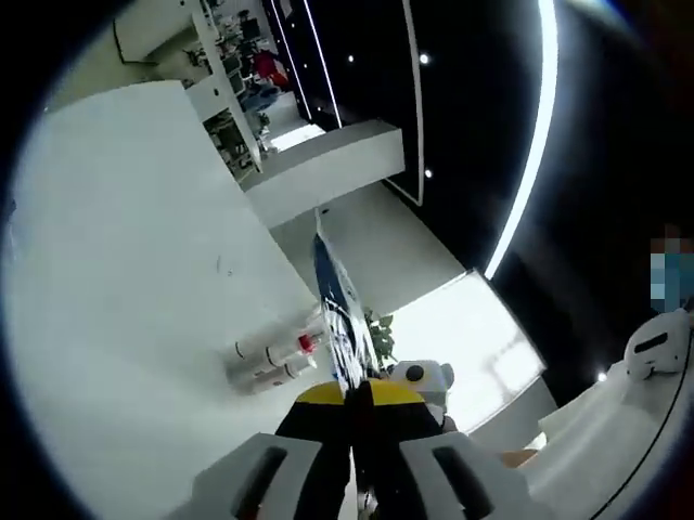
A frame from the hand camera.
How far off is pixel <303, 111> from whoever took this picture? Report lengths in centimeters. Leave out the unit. 496.4
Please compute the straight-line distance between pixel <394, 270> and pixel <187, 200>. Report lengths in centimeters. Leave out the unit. 269.5
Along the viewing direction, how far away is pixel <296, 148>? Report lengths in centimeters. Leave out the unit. 254.2
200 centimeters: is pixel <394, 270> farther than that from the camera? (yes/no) yes
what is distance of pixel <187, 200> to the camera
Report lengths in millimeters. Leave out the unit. 355
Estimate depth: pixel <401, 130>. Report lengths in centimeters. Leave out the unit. 263.5
